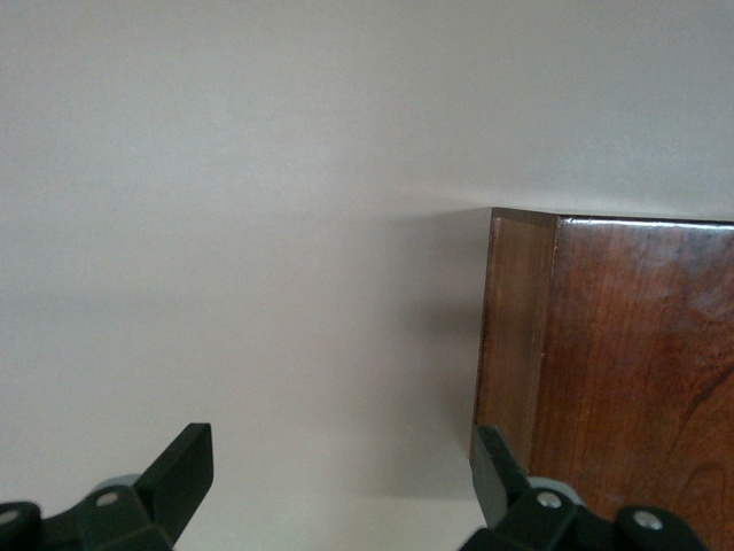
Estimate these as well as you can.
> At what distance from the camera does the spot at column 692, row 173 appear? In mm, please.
534 mm
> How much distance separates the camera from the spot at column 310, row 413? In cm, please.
60.5 cm
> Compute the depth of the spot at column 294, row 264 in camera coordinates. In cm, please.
56.8 cm
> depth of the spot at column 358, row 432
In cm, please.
60.8 cm
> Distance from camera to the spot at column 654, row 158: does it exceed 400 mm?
yes
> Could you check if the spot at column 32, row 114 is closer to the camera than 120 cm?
yes
